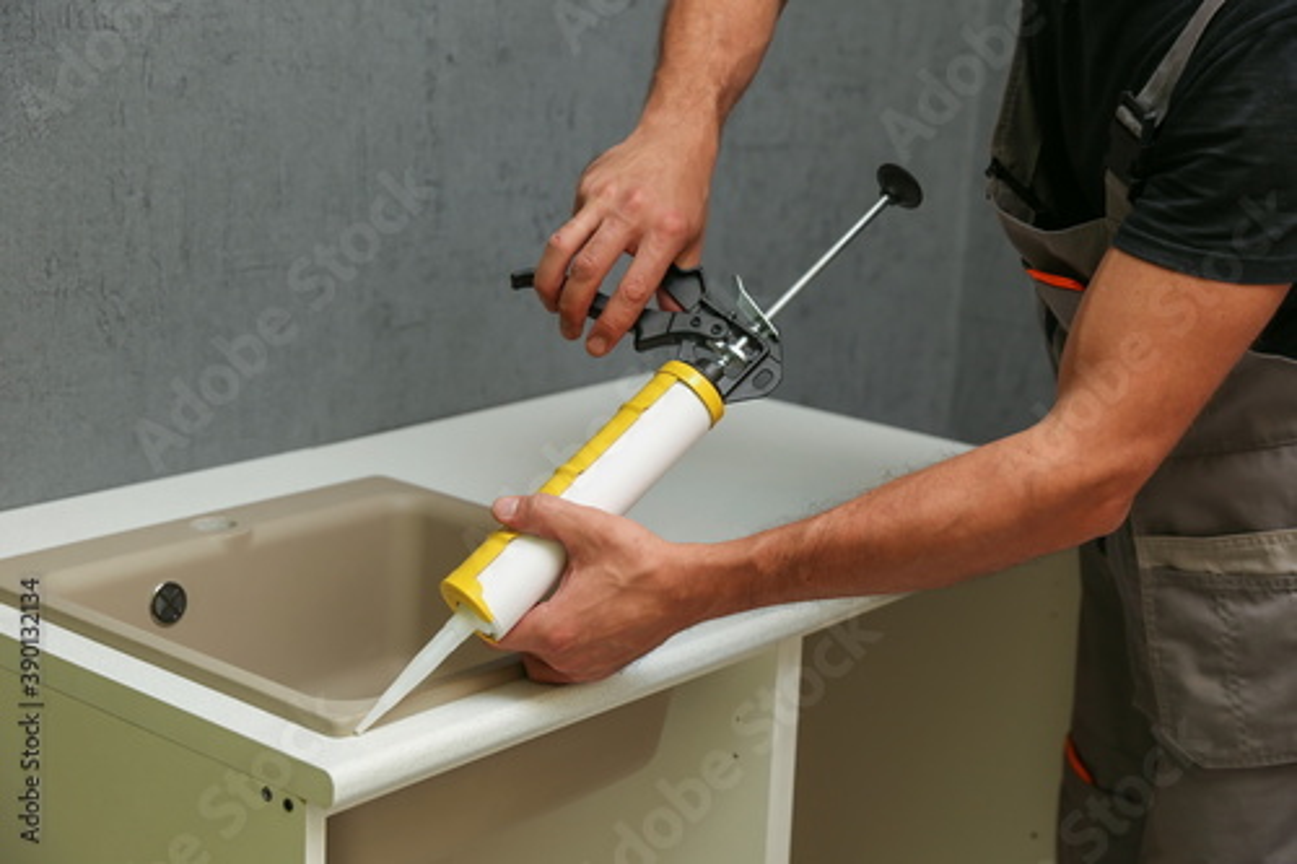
the caulking gun distance from lens (cm) = 173
closer to camera (the point at [574, 271] vs the point at [356, 24]) = point at [574, 271]
which farther the metal plunger rod or the point at [527, 219] = point at [527, 219]
